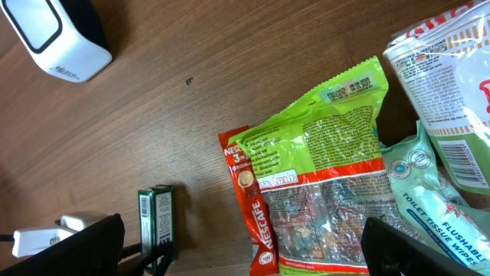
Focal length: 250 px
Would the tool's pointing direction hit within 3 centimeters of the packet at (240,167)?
no
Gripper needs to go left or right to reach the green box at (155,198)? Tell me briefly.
Easy: left.
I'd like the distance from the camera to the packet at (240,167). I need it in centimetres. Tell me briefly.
That's 25.4 centimeters.
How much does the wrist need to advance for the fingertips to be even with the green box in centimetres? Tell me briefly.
Roughly 15.1 centimeters.
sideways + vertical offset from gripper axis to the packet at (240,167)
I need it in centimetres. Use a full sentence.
It's 0.3 centimeters left and 6.2 centimeters down in the gripper's frame.
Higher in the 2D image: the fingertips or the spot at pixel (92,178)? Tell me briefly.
In the 2D image, the spot at pixel (92,178) appears higher than the fingertips.
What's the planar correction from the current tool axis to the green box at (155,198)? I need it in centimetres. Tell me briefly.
Move 9.8 centimeters left and 10.5 centimeters down.
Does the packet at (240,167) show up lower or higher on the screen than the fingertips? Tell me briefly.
The packet at (240,167) is higher in the 2D image.
